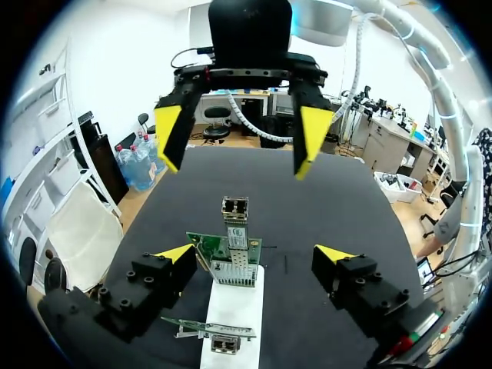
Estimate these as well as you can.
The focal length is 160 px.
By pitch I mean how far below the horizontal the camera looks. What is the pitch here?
40 deg
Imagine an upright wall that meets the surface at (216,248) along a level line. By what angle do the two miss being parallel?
8 deg
